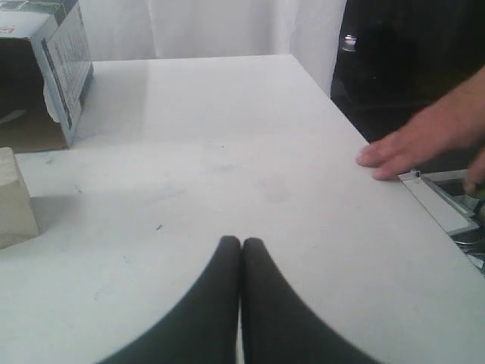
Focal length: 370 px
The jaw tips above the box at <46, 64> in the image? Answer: No.
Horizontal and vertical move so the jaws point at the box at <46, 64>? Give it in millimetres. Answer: Aiming the tool tip at the box at <46, 64> without moving forward requires 201 mm left and 33 mm up.
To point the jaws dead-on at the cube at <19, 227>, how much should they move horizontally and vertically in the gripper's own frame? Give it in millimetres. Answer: To line the gripper up with the cube at <19, 227> in its own frame, it should move 187 mm left and 90 mm down.
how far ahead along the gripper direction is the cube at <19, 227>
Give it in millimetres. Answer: Along where the gripper points, the separation between its tips and the cube at <19, 227> is 184 mm.
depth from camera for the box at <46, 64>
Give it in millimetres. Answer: In camera coordinates, the box at <46, 64> has a depth of 396 mm.
